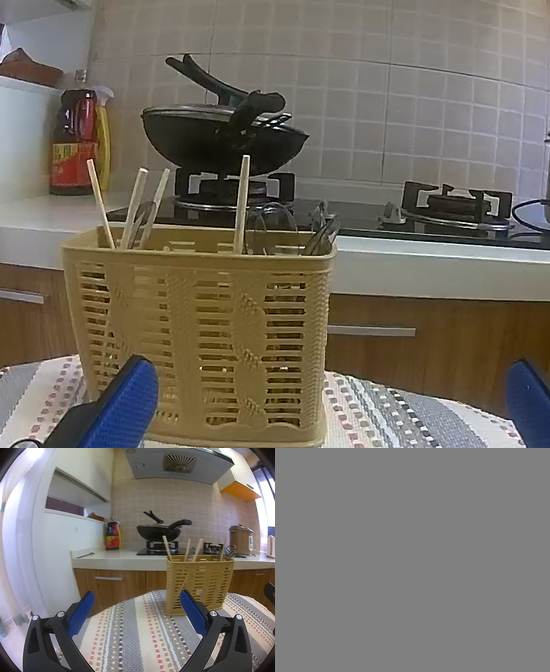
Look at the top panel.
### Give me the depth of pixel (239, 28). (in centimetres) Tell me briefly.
The estimated depth of pixel (239, 28) from the camera is 100.7 centimetres.

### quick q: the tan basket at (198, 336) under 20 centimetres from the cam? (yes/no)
no

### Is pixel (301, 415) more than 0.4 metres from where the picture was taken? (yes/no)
no

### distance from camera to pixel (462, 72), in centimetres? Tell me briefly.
Pixel (462, 72) sits 96.8 centimetres from the camera.

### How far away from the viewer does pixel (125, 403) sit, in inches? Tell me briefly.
Pixel (125, 403) sits 3.5 inches from the camera.

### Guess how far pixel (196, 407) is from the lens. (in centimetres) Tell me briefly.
From the viewpoint of this photo, pixel (196, 407) is 27.4 centimetres away.

